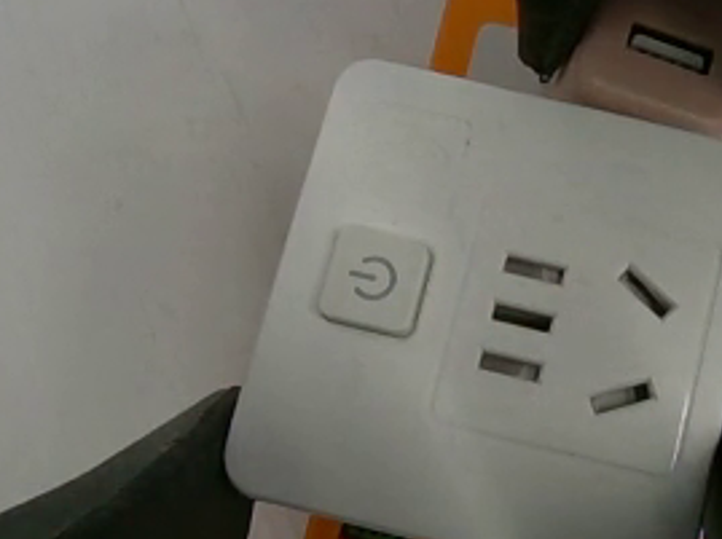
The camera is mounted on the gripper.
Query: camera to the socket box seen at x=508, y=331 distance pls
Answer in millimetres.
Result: around 128 millimetres
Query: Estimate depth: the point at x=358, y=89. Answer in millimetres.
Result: around 138 millimetres
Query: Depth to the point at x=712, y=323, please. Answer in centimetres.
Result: around 12.5 centimetres
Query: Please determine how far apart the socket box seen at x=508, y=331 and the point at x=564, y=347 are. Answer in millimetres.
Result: around 7 millimetres
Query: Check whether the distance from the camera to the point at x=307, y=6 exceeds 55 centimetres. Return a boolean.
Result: false
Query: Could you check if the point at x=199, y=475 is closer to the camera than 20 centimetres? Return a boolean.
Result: true
